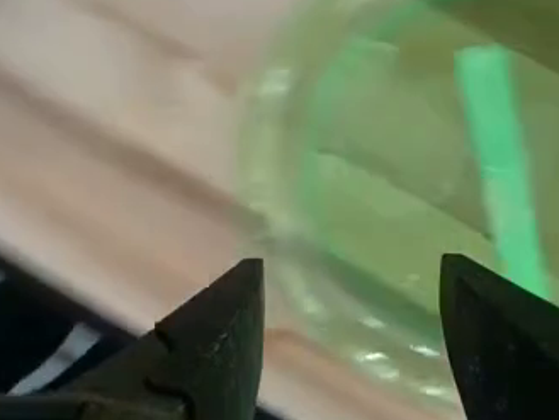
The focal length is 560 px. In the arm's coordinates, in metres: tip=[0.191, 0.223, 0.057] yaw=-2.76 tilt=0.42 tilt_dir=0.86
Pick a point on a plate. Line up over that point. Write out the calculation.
Plate: pixel (510, 152)
Spot straight below the gripper: (425, 138)
Gap right in the image ≈ 0.024 m
Gap up in the image ≈ -0.001 m
Image right, in the arm's axes = (cos(yaw), sin(yaw)) = (cos(-2.76), sin(-2.76)) = (-0.928, -0.372)
Image up, in the arm's axes = (-sin(yaw), cos(yaw)) = (0.372, -0.928)
Move = gap right * image right + gap up * image up = 0.024 * (-0.928, -0.372) + (-0.001) * (0.372, -0.928) = (-0.023, -0.008) m
Target = tip + move = (0.191, 0.223) + (-0.023, -0.008) = (0.168, 0.215) m
Distance to move = sqrt((-0.023)^2 + (-0.008)^2) = 0.024 m
Lined up before moving (within 0.02 m)? 0.024 >= 0.02, so no
